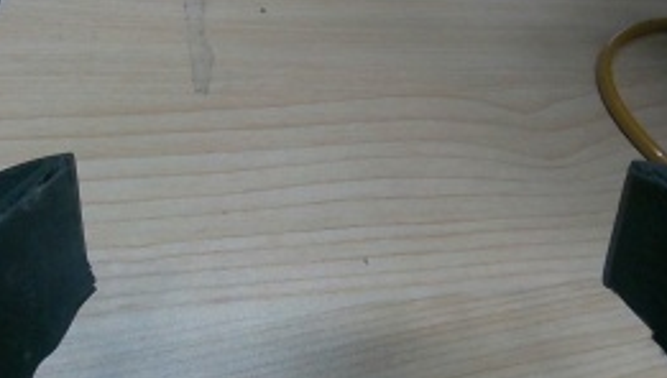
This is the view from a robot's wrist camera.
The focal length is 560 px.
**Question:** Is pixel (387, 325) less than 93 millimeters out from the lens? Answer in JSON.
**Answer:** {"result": false}

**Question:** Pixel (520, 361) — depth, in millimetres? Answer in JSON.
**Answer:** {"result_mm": 142}

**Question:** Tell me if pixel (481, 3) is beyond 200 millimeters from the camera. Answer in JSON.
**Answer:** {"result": true}

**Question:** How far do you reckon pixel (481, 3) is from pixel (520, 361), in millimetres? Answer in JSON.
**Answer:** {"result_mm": 194}

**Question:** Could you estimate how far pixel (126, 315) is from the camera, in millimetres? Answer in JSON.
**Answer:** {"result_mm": 135}

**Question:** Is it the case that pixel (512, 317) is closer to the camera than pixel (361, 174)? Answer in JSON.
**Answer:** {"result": true}

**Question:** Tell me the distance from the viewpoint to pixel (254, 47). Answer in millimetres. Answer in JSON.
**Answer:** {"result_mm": 225}

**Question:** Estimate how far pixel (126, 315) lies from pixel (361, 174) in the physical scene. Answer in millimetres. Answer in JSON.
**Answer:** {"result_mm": 84}

